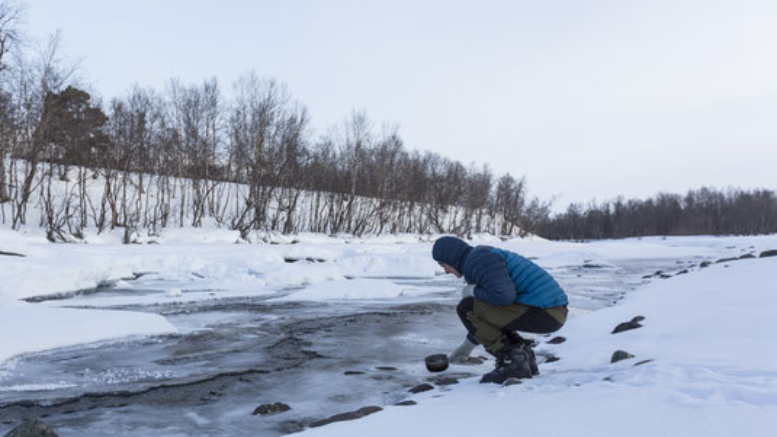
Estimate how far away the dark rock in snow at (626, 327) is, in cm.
534.4
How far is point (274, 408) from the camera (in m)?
3.815
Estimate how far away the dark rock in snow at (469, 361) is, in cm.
518.0
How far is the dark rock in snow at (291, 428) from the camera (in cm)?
344.9
